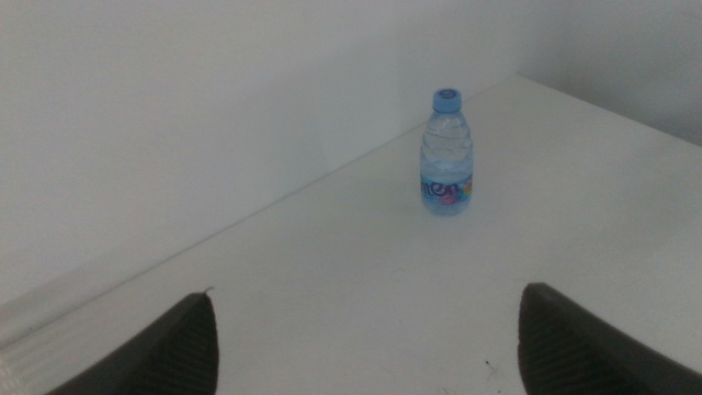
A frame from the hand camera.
> Can you estimate how long the bottle is?
15.9 centimeters
> Determine the physical width of the bottle.
6.2 centimeters
